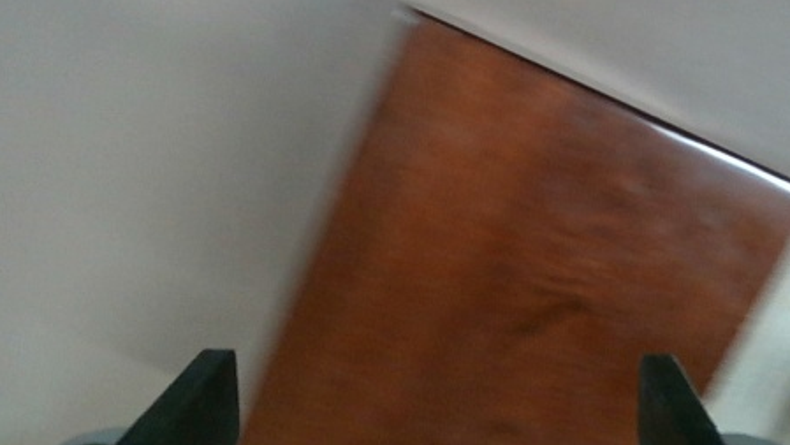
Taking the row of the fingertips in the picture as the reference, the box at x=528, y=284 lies above it.
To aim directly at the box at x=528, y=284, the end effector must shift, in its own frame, down.
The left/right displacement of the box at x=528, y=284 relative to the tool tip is 38 mm to the right.
